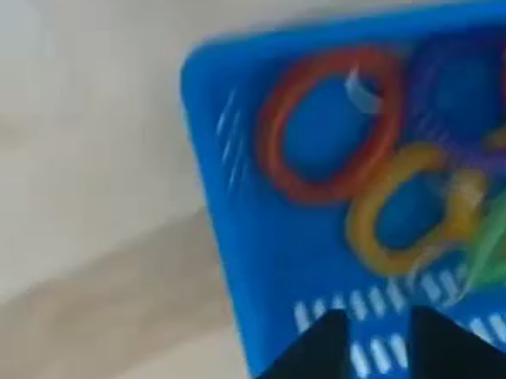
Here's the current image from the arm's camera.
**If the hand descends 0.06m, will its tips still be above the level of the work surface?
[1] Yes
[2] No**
1

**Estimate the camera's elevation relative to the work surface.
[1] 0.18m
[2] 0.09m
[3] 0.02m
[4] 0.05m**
1

